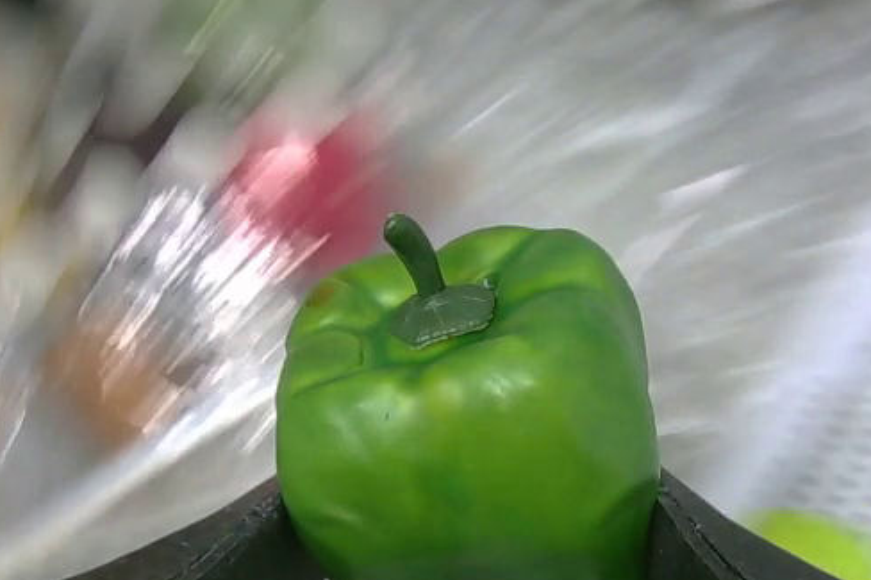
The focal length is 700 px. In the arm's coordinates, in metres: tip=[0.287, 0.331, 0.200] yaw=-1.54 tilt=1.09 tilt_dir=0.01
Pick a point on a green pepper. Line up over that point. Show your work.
Green pepper: at (468, 436)
Spot straight below the gripper: (479, 476)
Offset right in the picture ≈ -0.001 m
Offset up in the picture ≈ 0.002 m
Picture right, in the arm's axes = (cos(yaw), sin(yaw)) = (cos(-1.54), sin(-1.54)) = (0.031, -1.000)
Picture up, in the arm's axes = (-sin(yaw), cos(yaw)) = (1.000, 0.031)
Move = offset right × picture right + offset up × picture up = -0.001 × (0.031, -1.000) + 0.002 × (1.000, 0.031) = (0.002, 0.001) m
Goal = tip + move = (0.287, 0.331) + (0.002, 0.001) = (0.289, 0.332) m
Distance to move = √(0.002² + 0.001²) = 0.002 m
Already lined up (within 0.02 m)? 0.002 < 0.02, so yes
